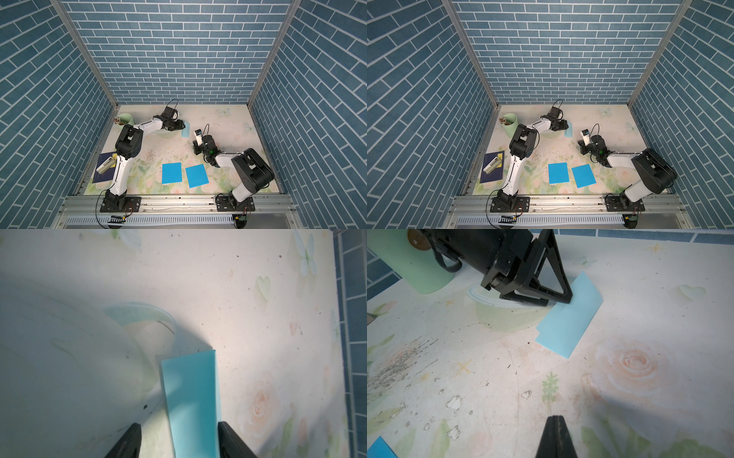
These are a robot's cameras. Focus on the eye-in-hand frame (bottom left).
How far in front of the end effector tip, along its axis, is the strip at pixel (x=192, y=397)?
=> 3.0 centimeters
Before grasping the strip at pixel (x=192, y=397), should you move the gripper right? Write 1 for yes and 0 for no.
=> 1
